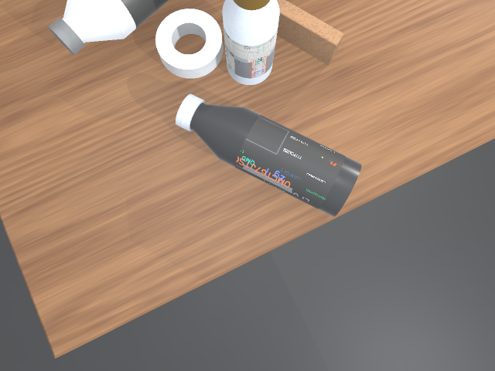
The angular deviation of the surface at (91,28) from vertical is 25 degrees.
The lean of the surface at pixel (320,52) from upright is 0 degrees.
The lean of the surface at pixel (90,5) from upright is 51 degrees.
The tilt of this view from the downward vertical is 11 degrees.
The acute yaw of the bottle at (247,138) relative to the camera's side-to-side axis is 27 degrees.
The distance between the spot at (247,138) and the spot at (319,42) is 11.9 cm.
